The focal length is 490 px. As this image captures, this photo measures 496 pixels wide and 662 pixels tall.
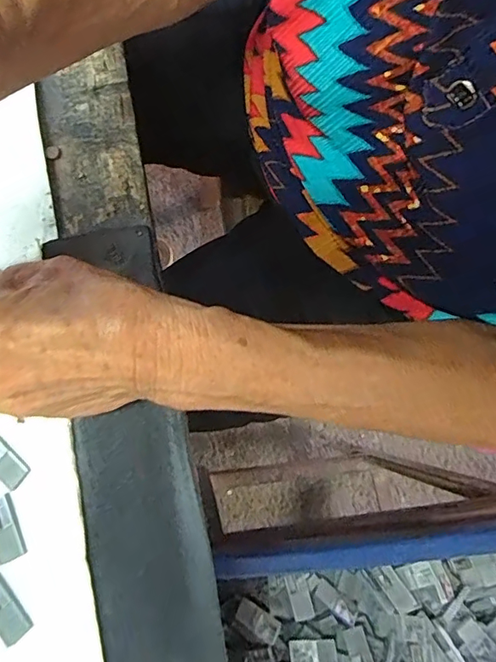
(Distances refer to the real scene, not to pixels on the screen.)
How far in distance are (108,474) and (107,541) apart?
27 mm

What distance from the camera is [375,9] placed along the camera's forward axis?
201 mm

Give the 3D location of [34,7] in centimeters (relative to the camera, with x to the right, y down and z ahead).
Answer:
(-7.6, -11.5, 15.3)

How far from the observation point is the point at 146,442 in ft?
0.772

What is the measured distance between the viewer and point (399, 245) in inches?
10.76

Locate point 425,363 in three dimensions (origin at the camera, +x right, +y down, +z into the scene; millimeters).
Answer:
(74, 12, 224)

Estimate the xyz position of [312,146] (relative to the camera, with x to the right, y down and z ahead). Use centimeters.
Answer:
(4.0, -11.4, 29.7)

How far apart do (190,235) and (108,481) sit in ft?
2.471

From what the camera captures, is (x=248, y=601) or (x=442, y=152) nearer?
(x=442, y=152)

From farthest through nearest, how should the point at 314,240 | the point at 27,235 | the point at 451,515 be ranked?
the point at 451,515, the point at 314,240, the point at 27,235

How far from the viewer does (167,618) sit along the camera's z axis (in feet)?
0.735

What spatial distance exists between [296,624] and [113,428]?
0.205 m

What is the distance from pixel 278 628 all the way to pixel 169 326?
24.7cm

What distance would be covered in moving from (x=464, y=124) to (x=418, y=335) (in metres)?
0.094

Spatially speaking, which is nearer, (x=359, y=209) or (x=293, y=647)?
(x=359, y=209)

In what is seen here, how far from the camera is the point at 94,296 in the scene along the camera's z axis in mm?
196

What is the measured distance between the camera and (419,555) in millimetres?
356

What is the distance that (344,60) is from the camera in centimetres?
23.0

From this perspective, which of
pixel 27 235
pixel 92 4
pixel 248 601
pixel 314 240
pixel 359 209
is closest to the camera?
pixel 92 4

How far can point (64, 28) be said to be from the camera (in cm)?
17.3

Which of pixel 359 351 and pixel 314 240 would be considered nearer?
pixel 359 351

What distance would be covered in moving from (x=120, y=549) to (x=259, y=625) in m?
0.168

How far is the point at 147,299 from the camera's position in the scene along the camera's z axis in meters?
0.202
